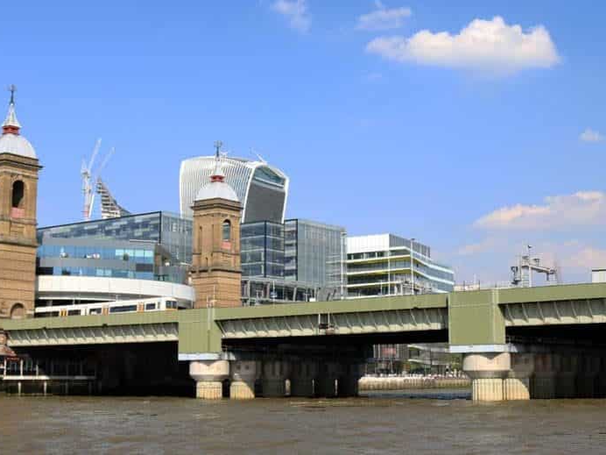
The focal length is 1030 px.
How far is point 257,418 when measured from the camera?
2915 inches

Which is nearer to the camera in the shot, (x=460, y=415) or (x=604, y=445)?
(x=604, y=445)

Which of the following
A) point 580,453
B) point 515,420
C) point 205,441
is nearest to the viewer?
point 580,453

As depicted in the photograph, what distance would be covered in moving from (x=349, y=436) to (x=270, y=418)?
17214 mm

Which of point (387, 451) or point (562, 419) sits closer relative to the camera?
point (387, 451)

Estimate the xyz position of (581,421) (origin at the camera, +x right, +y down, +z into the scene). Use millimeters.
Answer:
(17781, 12345, 65027)

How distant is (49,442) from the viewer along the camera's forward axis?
55.3 m

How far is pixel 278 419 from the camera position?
72.9 metres

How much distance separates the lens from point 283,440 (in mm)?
54944

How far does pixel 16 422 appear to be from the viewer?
73.2 meters

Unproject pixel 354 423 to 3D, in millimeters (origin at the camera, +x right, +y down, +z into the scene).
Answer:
(3365, 12869, 67542)

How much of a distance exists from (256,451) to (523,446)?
12781 mm

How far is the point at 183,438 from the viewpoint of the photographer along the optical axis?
5722 cm

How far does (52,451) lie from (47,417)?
29.3 metres

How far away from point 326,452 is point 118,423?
2581 cm

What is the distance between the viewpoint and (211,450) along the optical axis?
50.1 metres

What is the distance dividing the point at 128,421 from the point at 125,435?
43.2 ft

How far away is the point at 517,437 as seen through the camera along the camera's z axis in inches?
2113

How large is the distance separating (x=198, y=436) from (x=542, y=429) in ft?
64.7

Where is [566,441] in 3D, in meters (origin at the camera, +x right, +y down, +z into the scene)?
(13.20, 10.73, 51.22)

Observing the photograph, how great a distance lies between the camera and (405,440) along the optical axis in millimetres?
54126

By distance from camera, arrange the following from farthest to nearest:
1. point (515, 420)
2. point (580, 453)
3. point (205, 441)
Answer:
1. point (515, 420)
2. point (205, 441)
3. point (580, 453)
